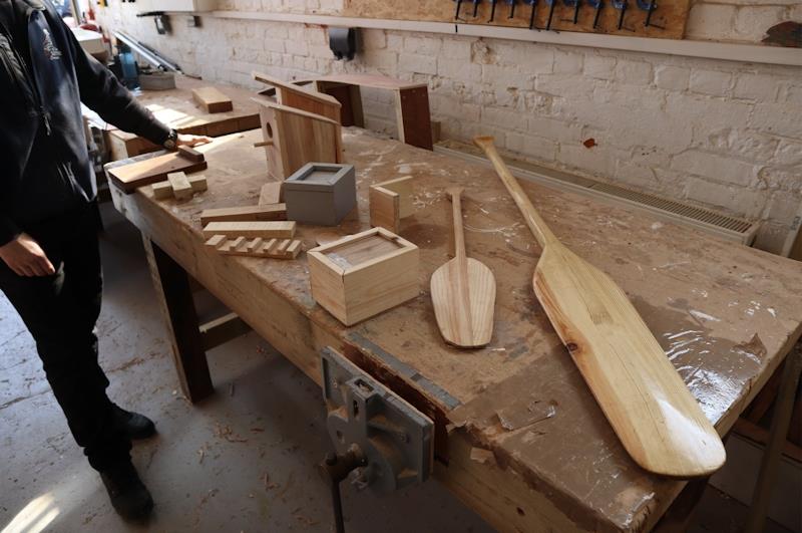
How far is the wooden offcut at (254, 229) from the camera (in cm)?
128.1
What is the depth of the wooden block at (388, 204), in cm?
130.5
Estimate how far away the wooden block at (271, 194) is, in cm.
149.3
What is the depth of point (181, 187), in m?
1.53
